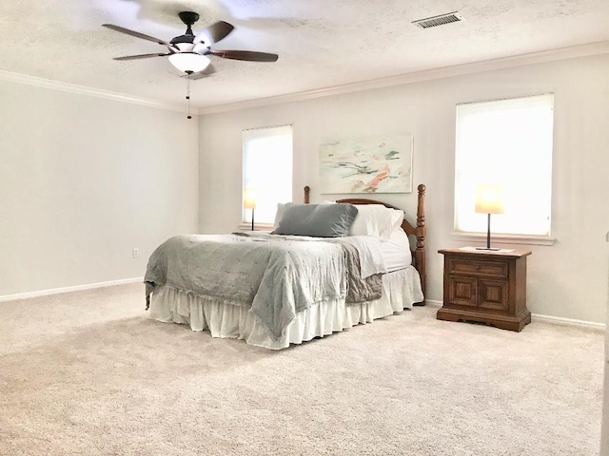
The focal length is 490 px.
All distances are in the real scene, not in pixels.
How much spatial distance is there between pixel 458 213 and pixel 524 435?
9.86 feet

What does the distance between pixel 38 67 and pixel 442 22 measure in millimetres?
3950

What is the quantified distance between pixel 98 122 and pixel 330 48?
326 centimetres

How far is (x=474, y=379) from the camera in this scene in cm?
290

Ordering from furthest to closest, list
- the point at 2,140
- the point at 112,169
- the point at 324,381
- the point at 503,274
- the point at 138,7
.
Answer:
the point at 112,169 > the point at 2,140 > the point at 503,274 > the point at 138,7 > the point at 324,381

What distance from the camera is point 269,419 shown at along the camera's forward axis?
2.34m

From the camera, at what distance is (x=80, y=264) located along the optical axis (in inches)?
232

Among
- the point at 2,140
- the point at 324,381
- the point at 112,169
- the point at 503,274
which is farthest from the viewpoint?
the point at 112,169

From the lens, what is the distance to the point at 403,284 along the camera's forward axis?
4.82m

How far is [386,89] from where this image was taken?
5.39 metres

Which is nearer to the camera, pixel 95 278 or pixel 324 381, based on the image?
pixel 324 381

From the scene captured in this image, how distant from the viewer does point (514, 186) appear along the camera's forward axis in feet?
15.0

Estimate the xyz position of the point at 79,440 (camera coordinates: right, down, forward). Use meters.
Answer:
(-0.97, 0.92, 2.12)

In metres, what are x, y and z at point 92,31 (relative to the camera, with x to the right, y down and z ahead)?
(-1.69, -1.57, 3.90)

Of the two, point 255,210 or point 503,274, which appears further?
point 255,210

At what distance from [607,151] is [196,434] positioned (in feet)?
12.8

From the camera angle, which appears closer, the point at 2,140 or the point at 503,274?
the point at 503,274

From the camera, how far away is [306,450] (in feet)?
6.68

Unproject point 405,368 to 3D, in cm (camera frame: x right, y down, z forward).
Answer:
(64, 89, 310)

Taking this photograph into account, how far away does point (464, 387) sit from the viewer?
2773 mm

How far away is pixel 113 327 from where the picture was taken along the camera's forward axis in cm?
407

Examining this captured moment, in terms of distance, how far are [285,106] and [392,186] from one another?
6.18ft

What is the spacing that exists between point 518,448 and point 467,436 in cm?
21
